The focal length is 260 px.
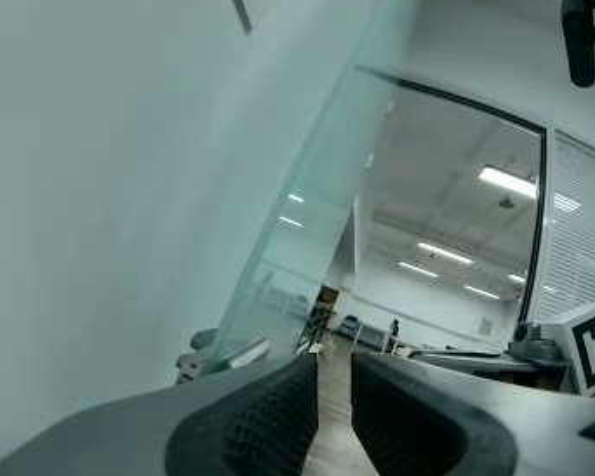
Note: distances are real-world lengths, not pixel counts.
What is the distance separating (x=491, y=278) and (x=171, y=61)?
527.0 centimetres

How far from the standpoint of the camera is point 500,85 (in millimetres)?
1068

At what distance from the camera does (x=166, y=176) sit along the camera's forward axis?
11.27 inches

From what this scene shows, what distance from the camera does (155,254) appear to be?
31.3 centimetres

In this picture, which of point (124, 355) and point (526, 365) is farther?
point (124, 355)

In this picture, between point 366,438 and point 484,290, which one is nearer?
point 366,438

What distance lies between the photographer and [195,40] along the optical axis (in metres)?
0.239

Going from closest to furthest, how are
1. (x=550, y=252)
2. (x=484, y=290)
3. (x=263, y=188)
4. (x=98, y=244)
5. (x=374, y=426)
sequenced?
(x=374, y=426) < (x=98, y=244) < (x=263, y=188) < (x=550, y=252) < (x=484, y=290)

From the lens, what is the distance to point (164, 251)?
0.325m

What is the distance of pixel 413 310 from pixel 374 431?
187.77 inches

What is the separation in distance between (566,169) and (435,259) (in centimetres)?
365.9

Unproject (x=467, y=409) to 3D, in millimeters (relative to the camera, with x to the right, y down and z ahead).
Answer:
(45, 48, 56)

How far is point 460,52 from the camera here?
1160 millimetres

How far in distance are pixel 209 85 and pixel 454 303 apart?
16.199 feet

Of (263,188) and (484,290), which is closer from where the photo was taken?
(263,188)

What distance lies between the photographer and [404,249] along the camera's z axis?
4509mm

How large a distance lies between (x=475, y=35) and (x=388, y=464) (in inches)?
80.31

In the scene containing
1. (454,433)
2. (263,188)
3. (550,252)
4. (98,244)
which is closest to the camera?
(454,433)

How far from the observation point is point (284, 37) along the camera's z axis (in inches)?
14.52

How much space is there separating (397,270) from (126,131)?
4731mm

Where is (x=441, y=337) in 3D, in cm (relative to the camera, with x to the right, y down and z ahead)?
(245.8, 178.0, 401.2)

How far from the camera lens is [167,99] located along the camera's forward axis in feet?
0.804

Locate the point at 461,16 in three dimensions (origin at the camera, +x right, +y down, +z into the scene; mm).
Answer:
(1050, -1496, 1215)
